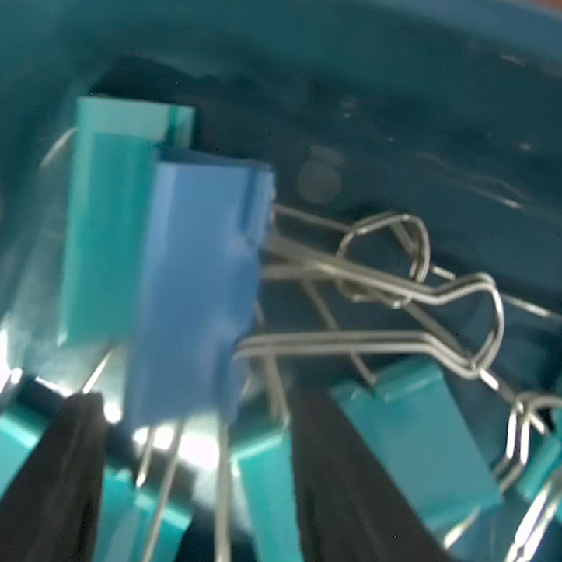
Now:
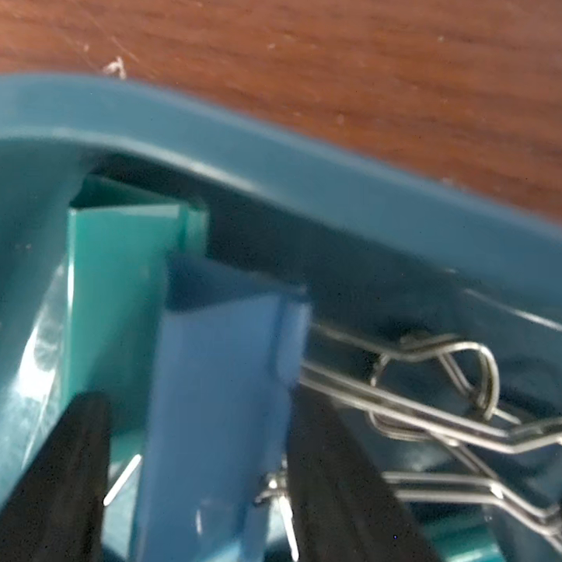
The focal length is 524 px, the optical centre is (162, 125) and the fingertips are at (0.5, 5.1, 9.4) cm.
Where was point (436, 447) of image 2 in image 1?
[380, 307]
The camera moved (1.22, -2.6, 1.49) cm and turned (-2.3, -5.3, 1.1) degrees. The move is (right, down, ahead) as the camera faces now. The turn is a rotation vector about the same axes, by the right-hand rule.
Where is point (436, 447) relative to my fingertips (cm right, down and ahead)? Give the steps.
Same point in image 1: (380, 307)
Lens distortion: small
Without the rotation = (380, 307) rotated by (2.3, 5.3, -1.1) degrees = (439, 286)
Disparity in y = 286 − 447 = -161 px
Pixels from centre = 286 − 125 = 161 px
Depth = (focal length × move down − pixels from centre × move ahead) / disparity = (524 × (-2.6) − 161 × 1.49) / (-161) = (-1362.4 − 239.89) / (-161) = -1602.29 / (-161) = 10.0 cm
Right of the camera ≈ 5.2 cm
Down from the camera ≈ 5.7 cm
Offset = (right, down, depth) − fingertips = (5.2, 5.7, 10.0) − (0.5, 5.1, 9.4) = (4.7, 0.6, 0.6) cm
Between the fingers? maybe
